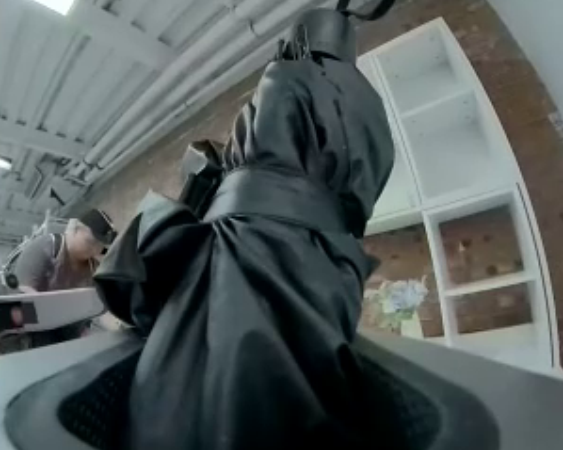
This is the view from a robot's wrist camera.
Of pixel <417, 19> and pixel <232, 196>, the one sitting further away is pixel <417, 19>.
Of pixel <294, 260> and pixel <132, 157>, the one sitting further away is pixel <132, 157>.
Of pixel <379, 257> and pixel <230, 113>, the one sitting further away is pixel <230, 113>.
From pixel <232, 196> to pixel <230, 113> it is 2.12 m.
